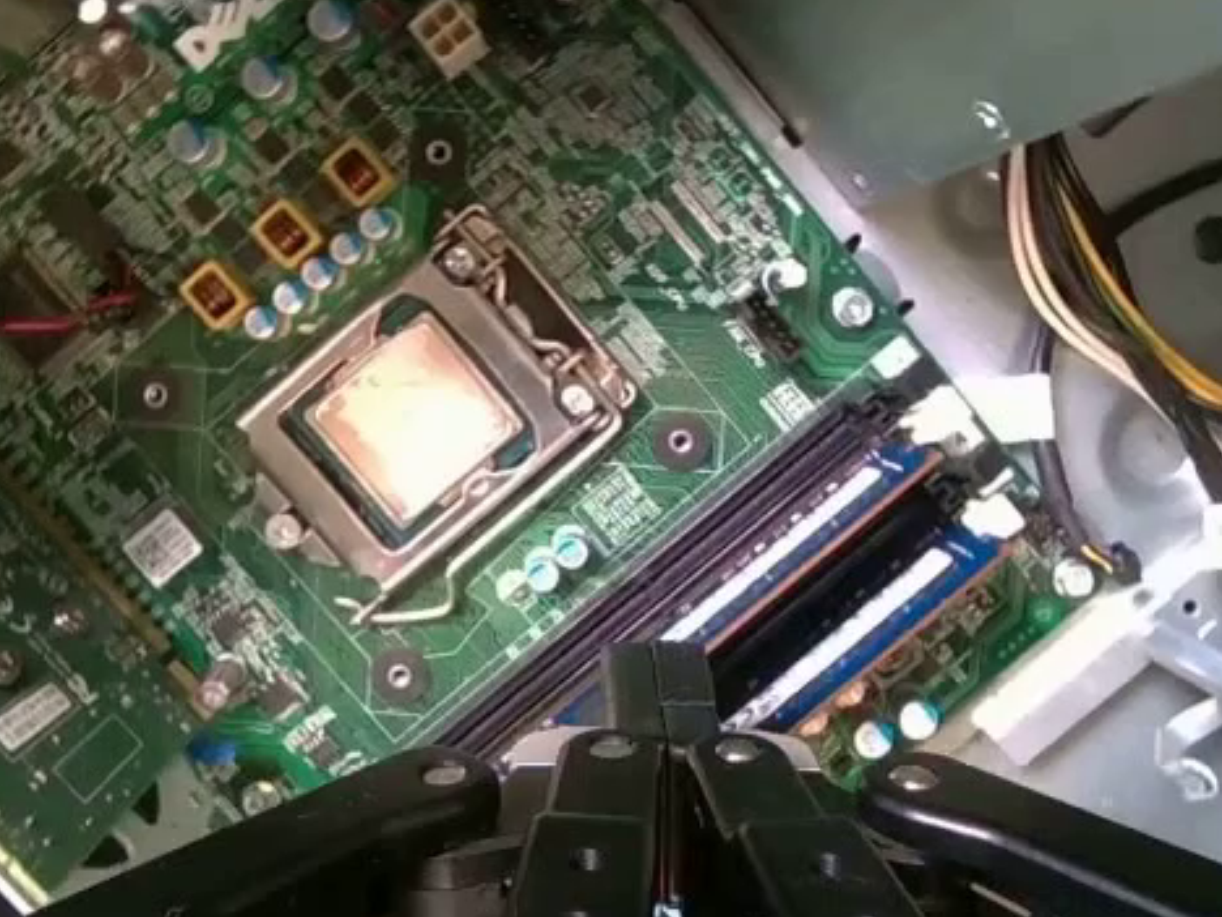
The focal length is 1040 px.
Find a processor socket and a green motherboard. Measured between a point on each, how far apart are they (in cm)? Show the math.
Processor socket: pixel (468, 390), depth ~ 20.3 cm
Green motherboard: pixel (369, 296), depth ~ 20.2 cm
Offset in the image plane ~ 2.7 cm
Depth offset = 20.3 - 20.2 = 0.1 cm
Total distance = sqrt(offset in the image plane**2 + depth offset**2) = sqrt(2.7**2 + 0.1**2) = 2.7 cm
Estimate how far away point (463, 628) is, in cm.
21.1
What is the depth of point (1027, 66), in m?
0.12
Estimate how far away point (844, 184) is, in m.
0.21
